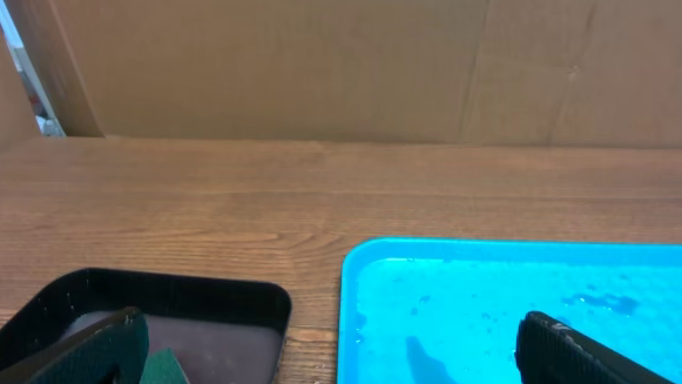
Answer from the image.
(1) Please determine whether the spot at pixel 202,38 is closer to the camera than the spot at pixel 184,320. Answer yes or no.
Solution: No
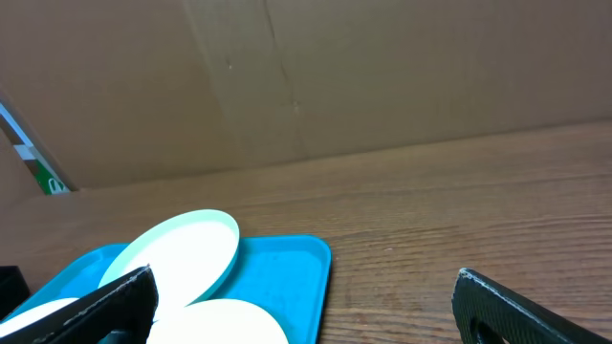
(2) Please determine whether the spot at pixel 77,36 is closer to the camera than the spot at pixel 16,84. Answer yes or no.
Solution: Yes
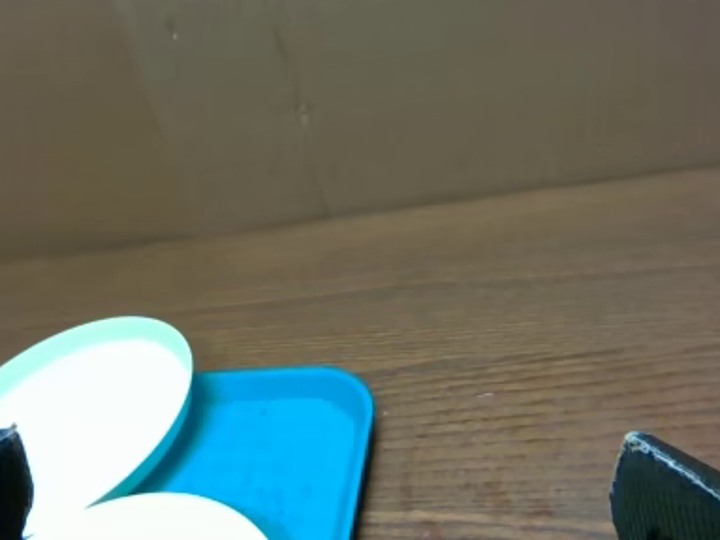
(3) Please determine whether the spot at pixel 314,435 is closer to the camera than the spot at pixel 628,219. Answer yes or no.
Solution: Yes
